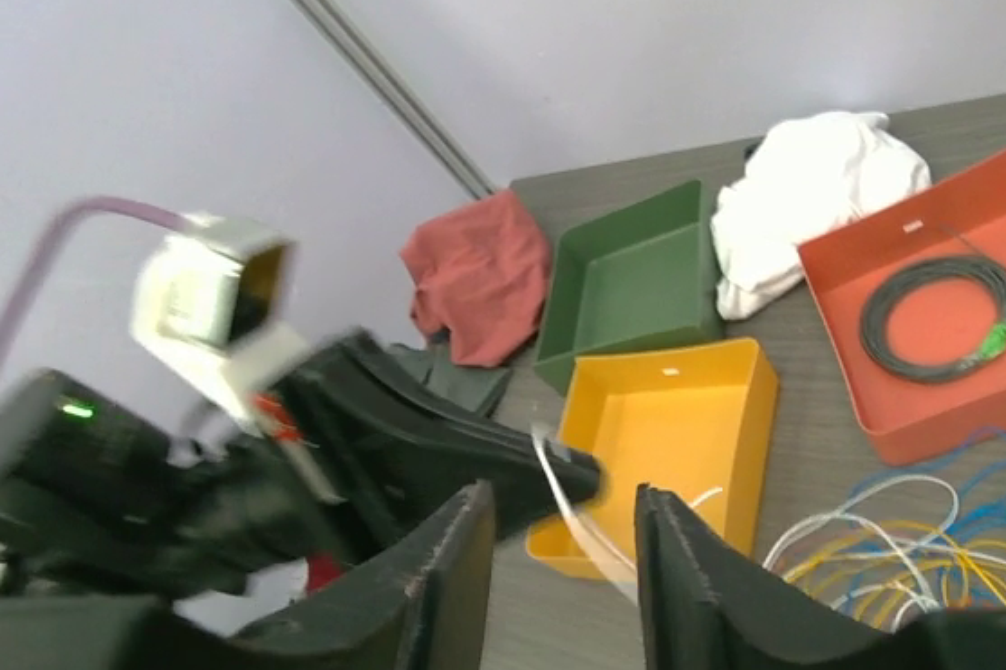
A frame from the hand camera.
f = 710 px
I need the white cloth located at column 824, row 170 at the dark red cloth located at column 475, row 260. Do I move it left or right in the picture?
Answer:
left
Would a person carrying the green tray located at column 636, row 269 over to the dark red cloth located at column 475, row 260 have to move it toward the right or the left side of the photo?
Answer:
left
